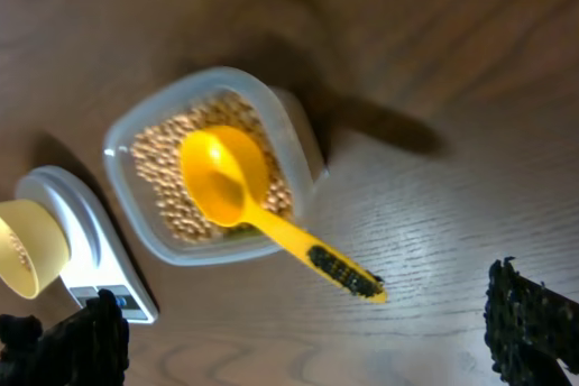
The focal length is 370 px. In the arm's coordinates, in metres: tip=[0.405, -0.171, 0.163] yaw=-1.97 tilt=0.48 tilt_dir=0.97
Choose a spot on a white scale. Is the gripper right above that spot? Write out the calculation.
White scale: at (99, 268)
Spot straight below the gripper: (413, 158)
Error right in the image ≈ -0.345 m
Error up in the image ≈ -0.179 m
Image right, in the arm's axes = (cos(yaw), sin(yaw)) = (cos(-1.97), sin(-1.97)) = (-0.389, -0.921)
Image up, in the arm's axes = (-sin(yaw), cos(yaw)) = (0.921, -0.389)
Move = error right × image right + error up × image up = -0.345 × (-0.389, -0.921) + (-0.179) × (0.921, -0.389) = (-0.031, 0.387) m
Target = tip + move = (0.405, -0.171) + (-0.031, 0.387) = (0.374, 0.216) m
Distance to move = √((-0.031)² + 0.387²) = 0.388 m
Lined up (within 0.02 m)? 0.388 ≥ 0.02, so no
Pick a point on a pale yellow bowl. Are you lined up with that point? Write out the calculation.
Pale yellow bowl: at (19, 217)
Spot straight below the gripper: (413, 158)
Error right in the image ≈ -0.384 m
Error up in the image ≈ -0.098 m
Image right, in the arm's axes = (cos(yaw), sin(yaw)) = (cos(-1.97), sin(-1.97)) = (-0.389, -0.921)
Image up, in the arm's axes = (-sin(yaw), cos(yaw)) = (0.921, -0.389)
Move = error right × image right + error up × image up = -0.384 × (-0.389, -0.921) + (-0.098) × (0.921, -0.389) = (0.059, 0.392) m
Target = tip + move = (0.405, -0.171) + (0.059, 0.392) = (0.464, 0.221) m
Distance to move = √(0.059² + 0.392²) = 0.396 m
Lined up (within 0.02 m)? 0.396 ≥ 0.02, so no
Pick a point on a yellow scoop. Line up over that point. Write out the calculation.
Yellow scoop: at (223, 166)
Spot straight below the gripper: (413, 158)
Error right in the image ≈ -0.102 m
Error up in the image ≈ -0.001 m
Image right, in the arm's axes = (cos(yaw), sin(yaw)) = (cos(-1.97), sin(-1.97)) = (-0.389, -0.921)
Image up, in the arm's axes = (-sin(yaw), cos(yaw)) = (0.921, -0.389)
Move = error right × image right + error up × image up = -0.102 × (-0.389, -0.921) + (-0.001) × (0.921, -0.389) = (0.039, 0.094) m
Target = tip + move = (0.405, -0.171) + (0.039, 0.094) = (0.444, -0.077) m
Distance to move = √(0.039² + 0.094²) = 0.102 m
Lined up before the move (within 0.02 m)? 0.102 ≥ 0.02, so no
